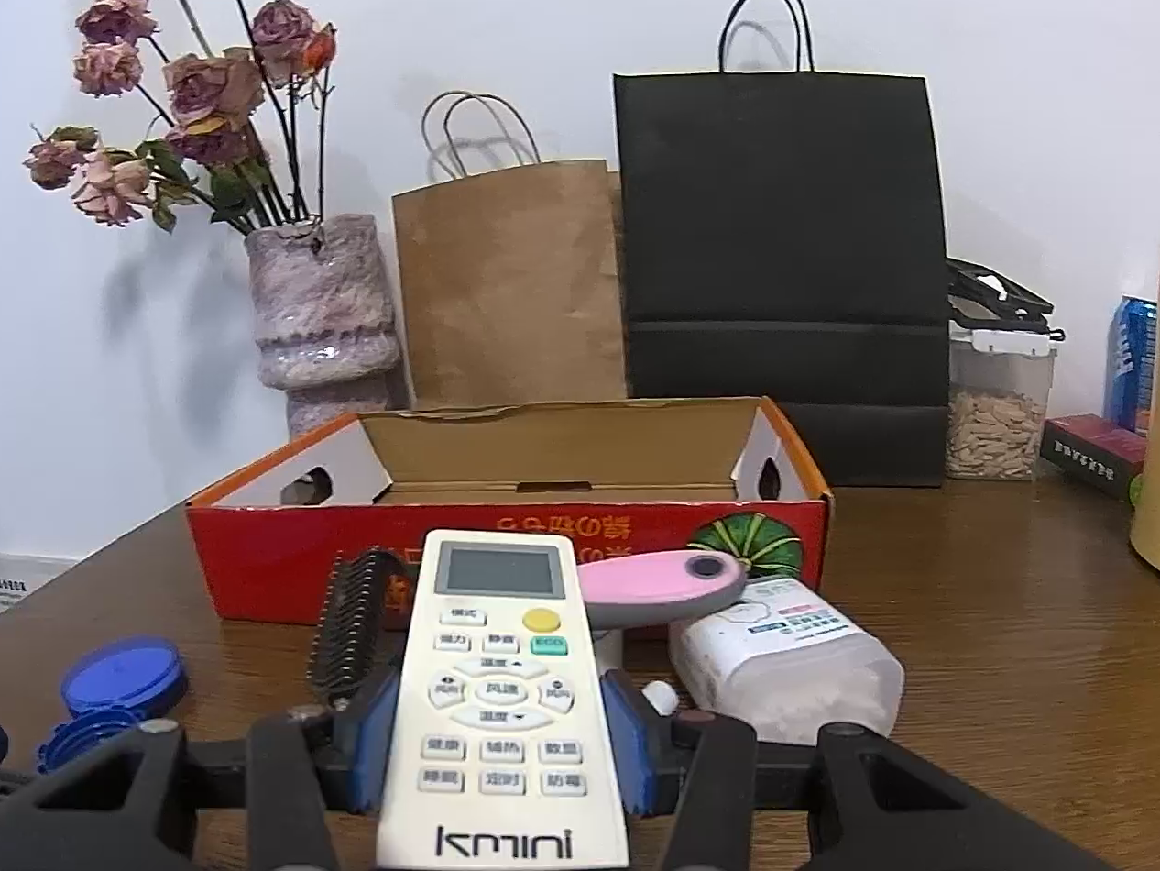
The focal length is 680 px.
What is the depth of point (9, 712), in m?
0.287
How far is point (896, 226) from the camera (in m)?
0.407
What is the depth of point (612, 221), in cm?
52.1
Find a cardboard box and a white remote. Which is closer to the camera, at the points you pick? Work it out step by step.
Cardboard box: at (635, 475), depth ≈ 51.2 cm
White remote: at (502, 777), depth ≈ 10.1 cm
Compare the depths: 10.1 < 51.2
Closer: white remote
